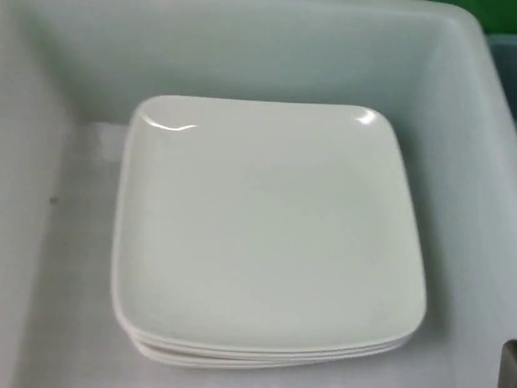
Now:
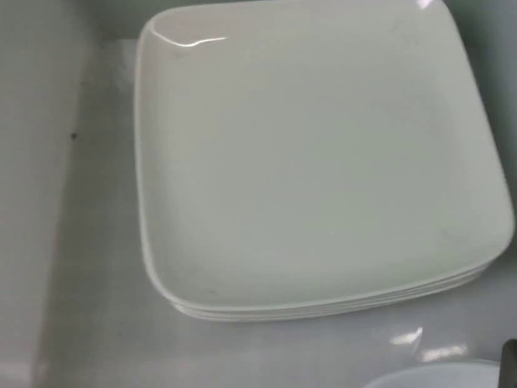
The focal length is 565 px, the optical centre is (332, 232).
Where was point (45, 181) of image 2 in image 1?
[30, 235]
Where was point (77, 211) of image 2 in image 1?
[54, 264]
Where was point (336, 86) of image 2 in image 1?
[292, 173]
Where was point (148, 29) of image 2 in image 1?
[139, 111]
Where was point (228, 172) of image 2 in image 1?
[193, 237]
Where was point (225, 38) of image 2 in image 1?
[201, 127]
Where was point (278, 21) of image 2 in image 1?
[248, 117]
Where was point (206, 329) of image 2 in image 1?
[159, 375]
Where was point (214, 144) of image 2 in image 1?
[183, 213]
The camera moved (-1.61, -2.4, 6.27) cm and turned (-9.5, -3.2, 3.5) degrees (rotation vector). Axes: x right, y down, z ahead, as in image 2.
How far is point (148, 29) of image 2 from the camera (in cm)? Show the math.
Same point in image 1: (139, 111)
Lens distortion: small
Corrected for the turn = (139, 111) rotated by (9.5, 3.2, -3.5) degrees = (155, 23)
Shift in x = 155 - 148 = 7 px, too small to triangulate
Depth ≈ 40.8 cm
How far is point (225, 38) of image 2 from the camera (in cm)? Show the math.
Same point in image 1: (201, 127)
Lens distortion: small
Corrected for the turn = (201, 127) rotated by (9.5, 3.2, -3.5) degrees = (220, 36)
Shift in x = 220 - 225 = -5 px, too small to triangulate
Depth ≈ 42.1 cm
